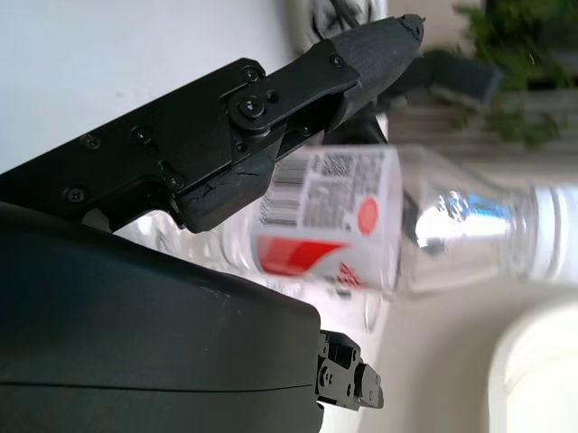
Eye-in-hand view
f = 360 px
The z-distance from the camera to the spot at pixel <28, 190> is 63 mm.
The z-distance from the camera to the spot at pixel <0, 316> is 43 mm.
The z-distance from the camera to the spot at pixel <40, 197> is 63 mm.
The segment joining the spot at pixel <0, 316> and the spot at pixel <28, 190> has a length of 28 mm.
